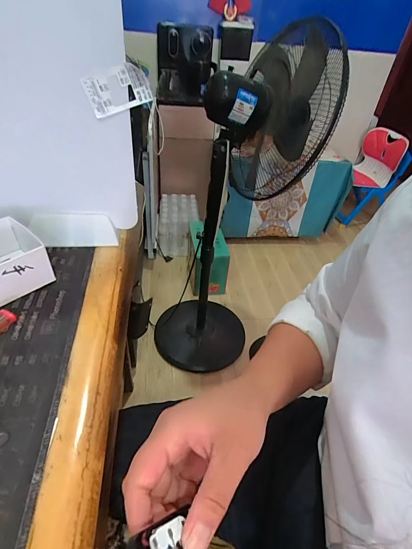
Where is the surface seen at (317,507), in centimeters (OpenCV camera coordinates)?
(11.2, 23.4, 30.7)

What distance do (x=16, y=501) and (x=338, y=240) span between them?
79.23 inches

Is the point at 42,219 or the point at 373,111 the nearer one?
the point at 42,219

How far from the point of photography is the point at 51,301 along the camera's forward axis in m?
0.38

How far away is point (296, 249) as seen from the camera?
6.090ft

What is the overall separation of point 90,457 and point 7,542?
68mm

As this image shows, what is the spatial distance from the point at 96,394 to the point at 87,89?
350 mm

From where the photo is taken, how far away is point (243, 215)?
1.70 m

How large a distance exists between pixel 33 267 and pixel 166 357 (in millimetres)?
925

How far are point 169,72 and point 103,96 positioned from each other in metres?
1.34

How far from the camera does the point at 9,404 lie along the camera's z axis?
27.4cm

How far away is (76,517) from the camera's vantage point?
0.728ft

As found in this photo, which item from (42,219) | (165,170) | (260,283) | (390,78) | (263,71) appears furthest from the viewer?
(390,78)

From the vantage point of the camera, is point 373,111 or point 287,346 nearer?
point 287,346

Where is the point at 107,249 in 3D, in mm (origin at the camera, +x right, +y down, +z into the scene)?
(-151, -39, 467)

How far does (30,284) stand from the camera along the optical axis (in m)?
0.37

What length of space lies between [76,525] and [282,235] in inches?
69.90

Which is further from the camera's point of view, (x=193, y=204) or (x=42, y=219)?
(x=193, y=204)

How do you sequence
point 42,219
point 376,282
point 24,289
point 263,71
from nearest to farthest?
point 376,282 → point 24,289 → point 42,219 → point 263,71

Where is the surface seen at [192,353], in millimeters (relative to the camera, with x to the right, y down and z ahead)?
(-54, 318, 1224)

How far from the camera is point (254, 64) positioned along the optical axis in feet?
2.85

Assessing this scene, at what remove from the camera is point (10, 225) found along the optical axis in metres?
0.41

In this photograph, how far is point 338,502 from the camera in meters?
0.22
